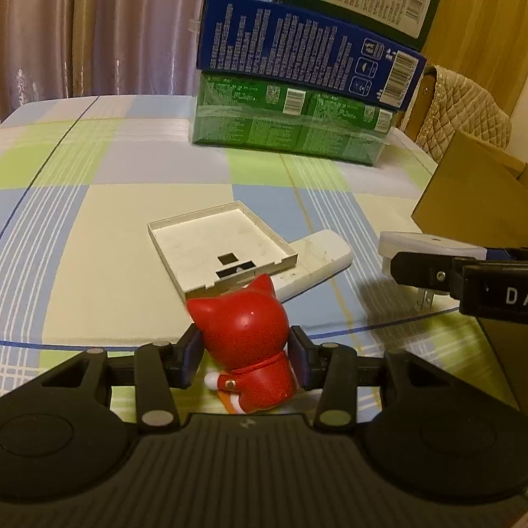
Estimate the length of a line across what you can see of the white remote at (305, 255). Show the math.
True span ≈ 3.9 cm
Opposite edges: (297, 240), (319, 283)
Span in the image = √((319 - 297)² + (283 - 240)²) = 48 px
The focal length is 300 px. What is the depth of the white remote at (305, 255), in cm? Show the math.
Depth = focal length · true span / span in the image = 300 · 3.9 / 48 = 24.4 cm
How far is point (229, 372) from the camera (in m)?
0.14
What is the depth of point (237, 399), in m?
0.14
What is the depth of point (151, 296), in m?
0.20
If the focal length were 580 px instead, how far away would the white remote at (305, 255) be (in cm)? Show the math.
Depth = focal length · true span / span in the image = 580 · 3.9 / 48 = 47.1 cm
